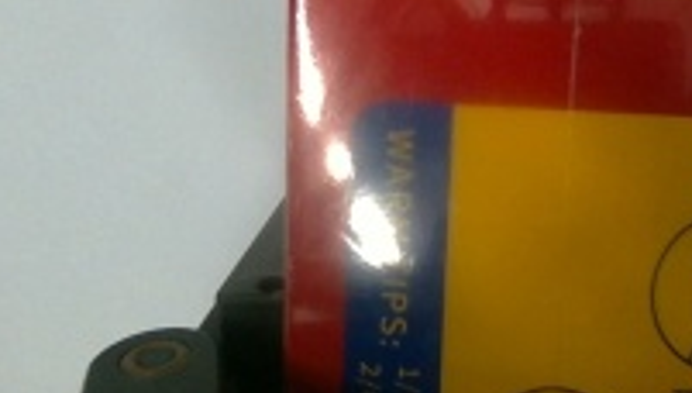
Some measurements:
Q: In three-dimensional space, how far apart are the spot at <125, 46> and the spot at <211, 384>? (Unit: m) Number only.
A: 0.076
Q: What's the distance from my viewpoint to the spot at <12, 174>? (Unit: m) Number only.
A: 0.136
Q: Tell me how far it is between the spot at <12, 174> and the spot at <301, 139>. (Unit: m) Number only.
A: 0.085
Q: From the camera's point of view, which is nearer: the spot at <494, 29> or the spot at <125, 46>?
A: spot at <494, 29>
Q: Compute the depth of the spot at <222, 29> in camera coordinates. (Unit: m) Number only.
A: 0.126
